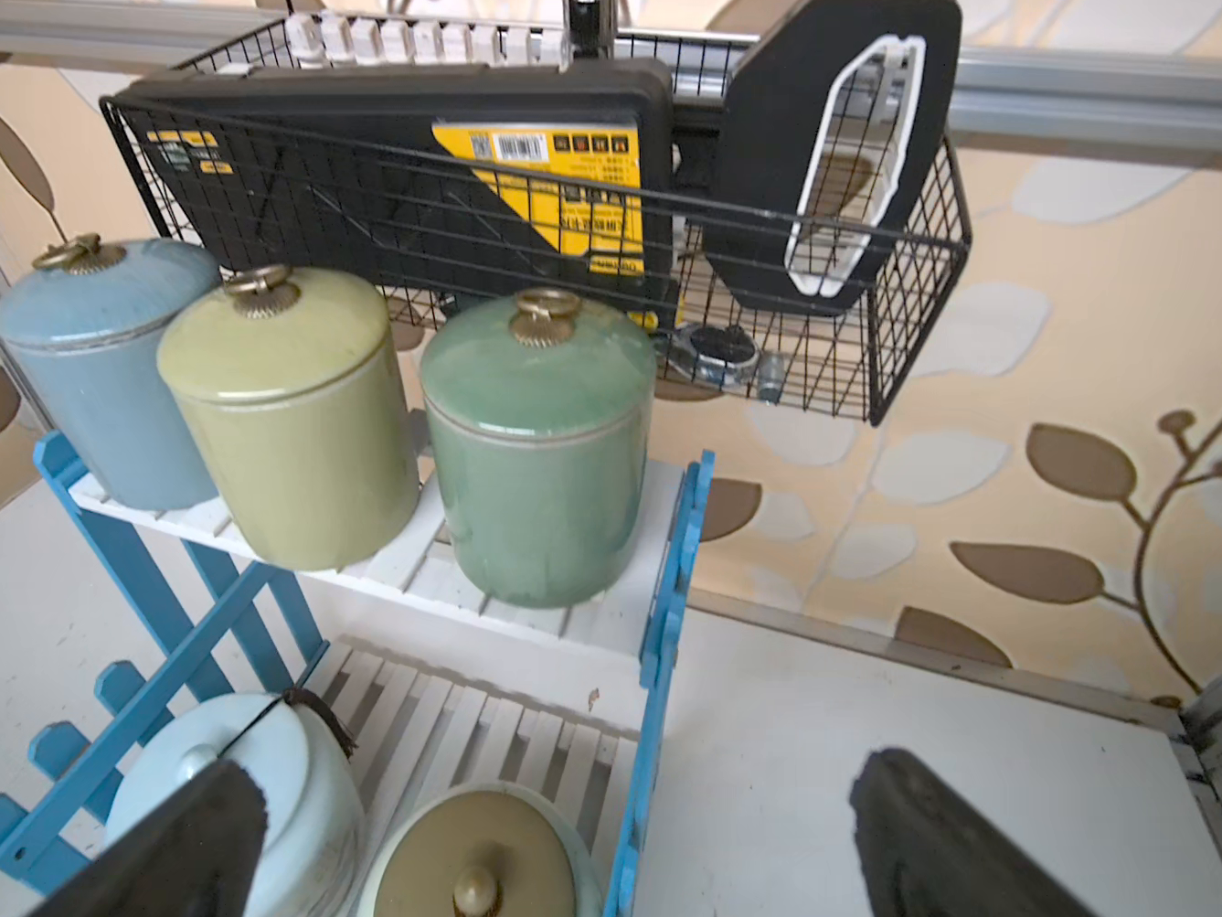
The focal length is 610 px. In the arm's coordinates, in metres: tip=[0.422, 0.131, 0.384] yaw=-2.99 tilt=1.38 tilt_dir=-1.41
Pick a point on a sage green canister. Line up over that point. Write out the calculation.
Sage green canister: pixel (538, 443)
Going straight down, the gripper lands: below the image
Error right in the image ≈ -0.004 m
Error up in the image ≈ 0.104 m
Image right, in the arm's axes = (cos(yaw), sin(yaw)) = (cos(-2.99), sin(-2.99)) = (-0.989, -0.151)
Image up, in the arm's axes = (-sin(yaw), cos(yaw)) = (0.151, -0.989)
Move = error right × image right + error up × image up = -0.004 × (-0.989, -0.151) + 0.104 × (0.151, -0.989) = (0.020, -0.102) m
Target = tip + move = (0.422, 0.131) + (0.020, -0.102) = (0.442, 0.029) m
Length of the move = √(0.020² + (-0.102)²) = 0.104 m
Lined up to begin with (within 0.02 m)? 0.104 ≥ 0.02, so no
